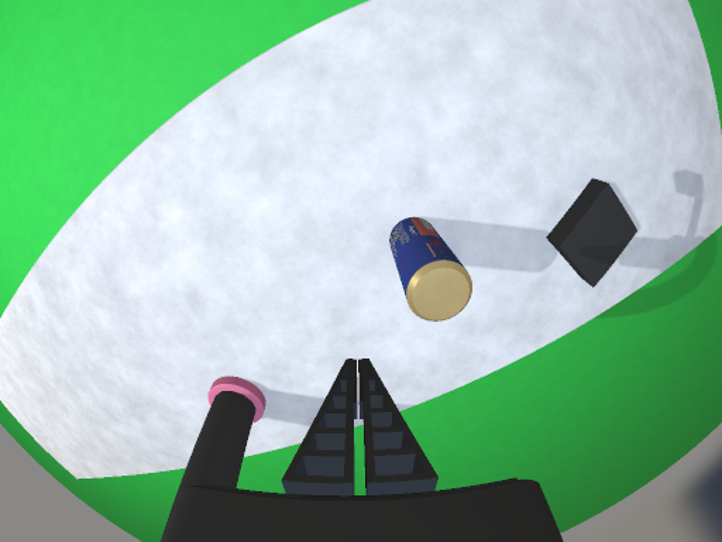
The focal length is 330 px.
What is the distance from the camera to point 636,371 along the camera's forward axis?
1.435 metres

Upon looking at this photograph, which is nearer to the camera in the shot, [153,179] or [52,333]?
[153,179]

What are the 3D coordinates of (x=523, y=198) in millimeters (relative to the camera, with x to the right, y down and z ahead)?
(191, -85, 351)

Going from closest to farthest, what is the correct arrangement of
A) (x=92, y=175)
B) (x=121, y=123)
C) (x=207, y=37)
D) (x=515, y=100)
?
(x=515, y=100) → (x=207, y=37) → (x=121, y=123) → (x=92, y=175)

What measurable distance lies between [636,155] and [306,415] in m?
0.621

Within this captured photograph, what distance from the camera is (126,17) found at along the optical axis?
70.7 cm

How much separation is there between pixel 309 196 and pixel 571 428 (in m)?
2.105

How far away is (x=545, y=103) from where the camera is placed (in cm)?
30.4

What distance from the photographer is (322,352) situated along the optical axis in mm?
430

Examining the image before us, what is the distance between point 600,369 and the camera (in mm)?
1388

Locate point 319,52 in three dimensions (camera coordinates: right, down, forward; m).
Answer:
(-0.042, -0.221, 0.284)

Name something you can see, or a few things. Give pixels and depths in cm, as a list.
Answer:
- can (429, 271): 23.8 cm
- box (592, 232): 33.2 cm

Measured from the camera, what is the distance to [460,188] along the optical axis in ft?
1.135

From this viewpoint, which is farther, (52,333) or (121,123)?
(121,123)

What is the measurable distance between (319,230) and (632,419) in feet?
8.637

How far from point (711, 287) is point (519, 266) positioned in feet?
7.055

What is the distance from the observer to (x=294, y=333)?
417mm

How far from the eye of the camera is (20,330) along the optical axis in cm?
41.9
